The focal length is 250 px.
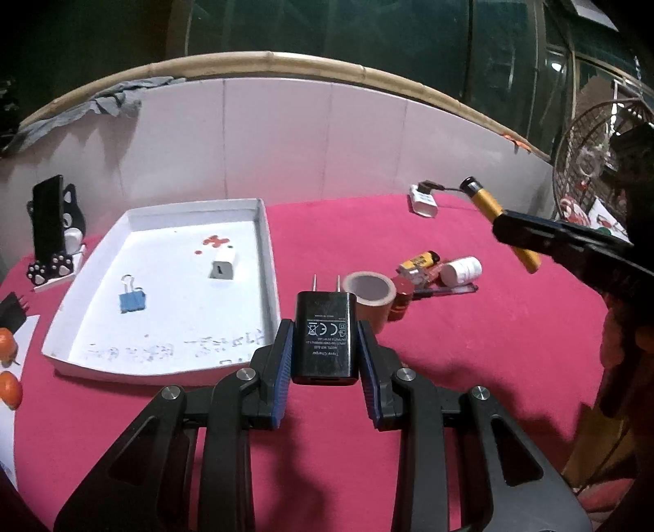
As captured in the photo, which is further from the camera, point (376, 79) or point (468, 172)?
point (468, 172)

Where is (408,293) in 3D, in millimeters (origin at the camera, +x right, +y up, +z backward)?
(86, -26, -246)

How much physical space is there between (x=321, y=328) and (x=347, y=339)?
0.041 feet

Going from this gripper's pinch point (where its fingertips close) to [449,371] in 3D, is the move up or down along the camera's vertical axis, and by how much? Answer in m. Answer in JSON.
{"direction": "down", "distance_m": 0.067}

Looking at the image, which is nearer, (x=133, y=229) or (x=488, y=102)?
(x=133, y=229)

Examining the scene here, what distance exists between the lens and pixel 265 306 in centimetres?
26.5

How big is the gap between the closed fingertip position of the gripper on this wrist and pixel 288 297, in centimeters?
15.7

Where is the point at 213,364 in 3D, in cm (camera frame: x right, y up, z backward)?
(-9.8, -8.6, -19.9)

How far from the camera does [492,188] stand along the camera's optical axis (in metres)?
0.809

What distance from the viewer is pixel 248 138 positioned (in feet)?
1.259

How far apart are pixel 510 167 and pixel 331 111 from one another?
0.897 meters

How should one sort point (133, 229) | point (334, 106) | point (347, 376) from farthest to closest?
point (334, 106) → point (133, 229) → point (347, 376)

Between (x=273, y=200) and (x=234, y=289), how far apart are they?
24.8 cm

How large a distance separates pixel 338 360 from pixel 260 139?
0.413m

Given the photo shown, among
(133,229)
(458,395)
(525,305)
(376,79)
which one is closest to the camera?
(458,395)

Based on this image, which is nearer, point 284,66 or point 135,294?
point 135,294

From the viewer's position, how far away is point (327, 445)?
0.155m

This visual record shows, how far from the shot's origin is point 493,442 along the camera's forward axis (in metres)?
0.042

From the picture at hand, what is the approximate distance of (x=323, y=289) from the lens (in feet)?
0.979

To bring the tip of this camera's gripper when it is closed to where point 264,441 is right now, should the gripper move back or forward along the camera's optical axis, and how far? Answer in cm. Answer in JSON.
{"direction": "forward", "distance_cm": 2.2}

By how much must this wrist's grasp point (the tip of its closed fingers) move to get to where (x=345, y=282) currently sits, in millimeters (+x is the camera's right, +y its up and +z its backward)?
(21, 22, -108)

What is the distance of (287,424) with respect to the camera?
167 mm

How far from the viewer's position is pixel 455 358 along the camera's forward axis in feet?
0.739

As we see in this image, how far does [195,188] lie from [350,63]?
40.9 cm

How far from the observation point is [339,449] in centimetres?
15.3

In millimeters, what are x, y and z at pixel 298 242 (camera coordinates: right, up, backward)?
(-38, 38, -376)

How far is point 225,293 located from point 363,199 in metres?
0.381
